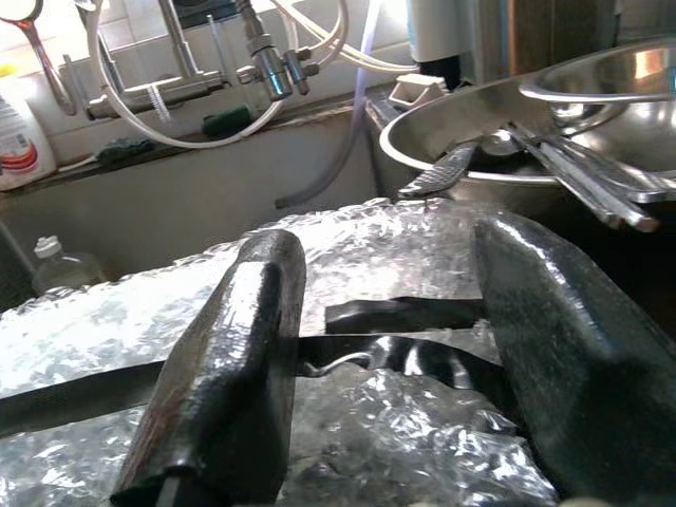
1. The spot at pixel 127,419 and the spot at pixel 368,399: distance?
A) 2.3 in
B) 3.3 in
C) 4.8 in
A
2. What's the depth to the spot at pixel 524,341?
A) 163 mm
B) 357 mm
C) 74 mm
C
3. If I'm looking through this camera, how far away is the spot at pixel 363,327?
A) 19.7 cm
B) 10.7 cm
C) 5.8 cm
B
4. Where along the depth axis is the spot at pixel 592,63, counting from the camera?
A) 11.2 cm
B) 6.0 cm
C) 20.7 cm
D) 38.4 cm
C
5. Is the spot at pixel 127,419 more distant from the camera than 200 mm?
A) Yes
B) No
B
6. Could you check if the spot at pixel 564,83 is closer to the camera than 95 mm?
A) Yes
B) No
B
